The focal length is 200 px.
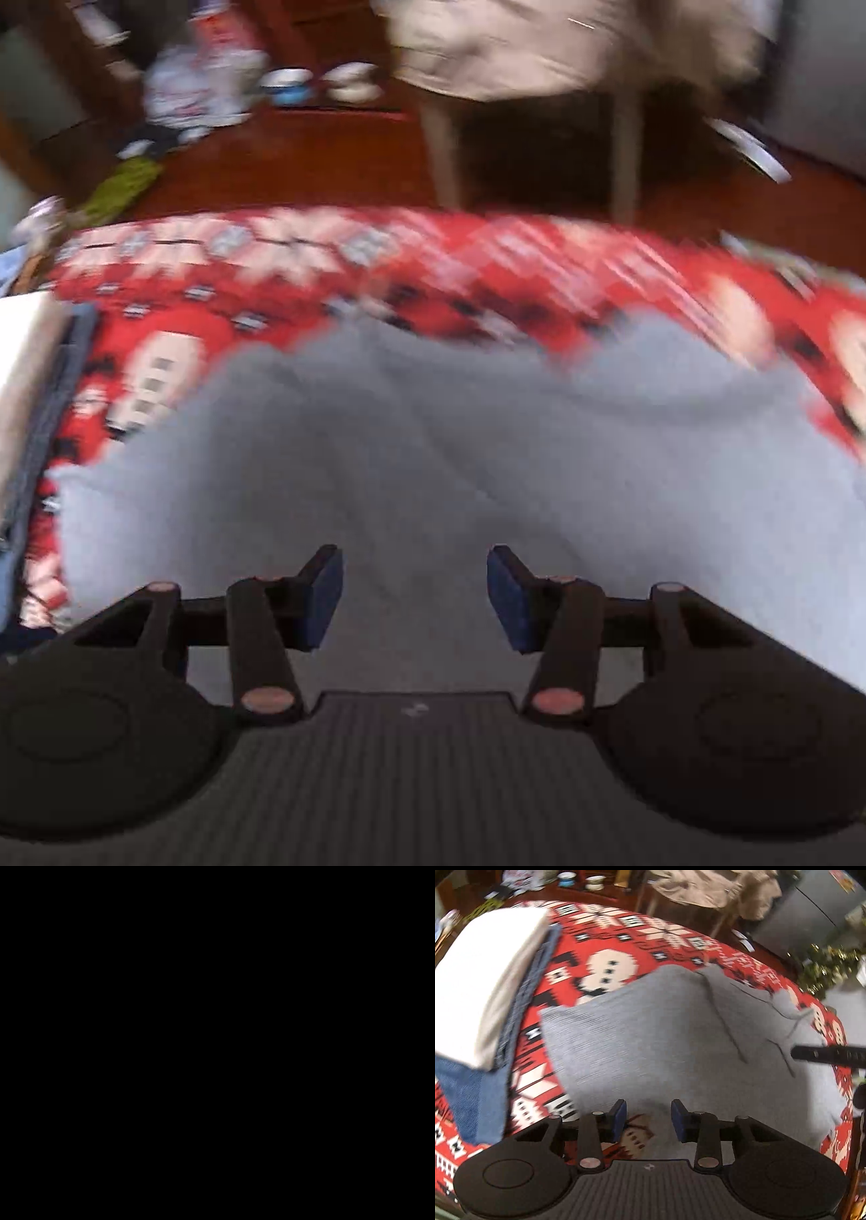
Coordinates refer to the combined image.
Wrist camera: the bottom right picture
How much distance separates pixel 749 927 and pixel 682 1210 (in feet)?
5.578

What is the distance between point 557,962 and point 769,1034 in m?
0.357

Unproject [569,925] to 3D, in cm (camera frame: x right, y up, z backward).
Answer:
(-14.0, 22.8, -27.0)

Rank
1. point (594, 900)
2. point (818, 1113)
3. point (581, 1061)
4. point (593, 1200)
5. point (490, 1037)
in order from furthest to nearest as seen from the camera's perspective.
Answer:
point (594, 900), point (818, 1113), point (581, 1061), point (490, 1037), point (593, 1200)

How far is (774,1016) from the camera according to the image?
310mm

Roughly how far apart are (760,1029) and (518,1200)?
1.145 ft

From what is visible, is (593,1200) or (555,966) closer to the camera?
(593,1200)

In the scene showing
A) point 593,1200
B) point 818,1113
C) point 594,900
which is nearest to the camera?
point 593,1200

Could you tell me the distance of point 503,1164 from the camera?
0.048m

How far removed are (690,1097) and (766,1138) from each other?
6.39 inches

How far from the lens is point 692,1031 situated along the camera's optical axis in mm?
262

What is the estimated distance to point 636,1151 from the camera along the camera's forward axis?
208 millimetres

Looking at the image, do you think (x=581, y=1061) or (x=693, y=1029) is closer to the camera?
(x=581, y=1061)

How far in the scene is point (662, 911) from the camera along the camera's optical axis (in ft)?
3.561

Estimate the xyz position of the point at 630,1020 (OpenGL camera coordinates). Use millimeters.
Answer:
(-25, 47, -244)

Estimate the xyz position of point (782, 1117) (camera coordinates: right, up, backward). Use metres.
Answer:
(0.216, -0.097, -0.265)

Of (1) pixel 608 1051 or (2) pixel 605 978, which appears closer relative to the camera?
(1) pixel 608 1051

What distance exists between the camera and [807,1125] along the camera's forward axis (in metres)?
0.275

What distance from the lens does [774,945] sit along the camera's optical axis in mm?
1142

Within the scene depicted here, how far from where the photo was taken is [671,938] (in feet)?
1.031

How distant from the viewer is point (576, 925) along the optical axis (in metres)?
0.274

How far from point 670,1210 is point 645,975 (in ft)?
0.933

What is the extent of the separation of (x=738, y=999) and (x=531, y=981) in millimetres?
306
